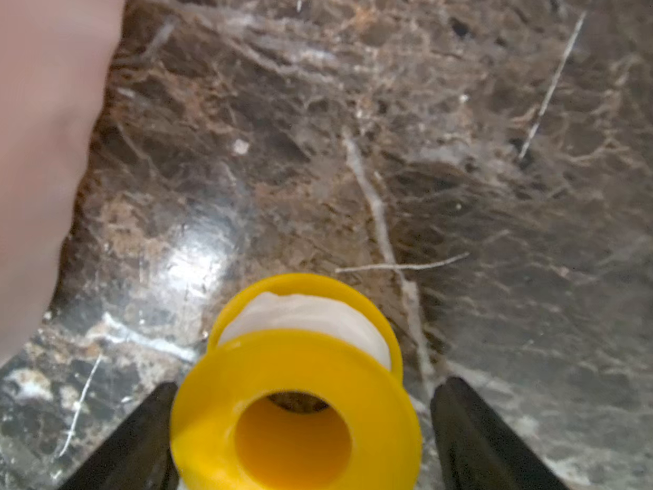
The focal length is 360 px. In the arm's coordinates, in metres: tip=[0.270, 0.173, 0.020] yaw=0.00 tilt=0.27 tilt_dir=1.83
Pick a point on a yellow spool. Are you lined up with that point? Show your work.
Yellow spool: at (260, 460)
Going straight down, the gripper lands at: (315, 370)
Error right in the image ≈ -0.012 m
Error up in the image ≈ -0.009 m
Image right, in the arm's axes = (cos(yaw), sin(yaw)) = (cos(0.00), sin(0.00)) = (1.000, 0.000)
Image up, in the arm's axes = (-sin(yaw), cos(yaw)) = (0.000, 1.000)
Move = error right × image right + error up × image up = -0.012 × (1.000, 0.000) + (-0.009) × (0.000, 1.000) = (-0.012, -0.009) m
Goal = tip + move = (0.270, 0.173) + (-0.012, -0.009) = (0.258, 0.164) m
Distance to move = √((-0.012)² + (-0.009)²) = 0.015 m
Lined up (within 0.02 m)? 0.015 < 0.02, so yes
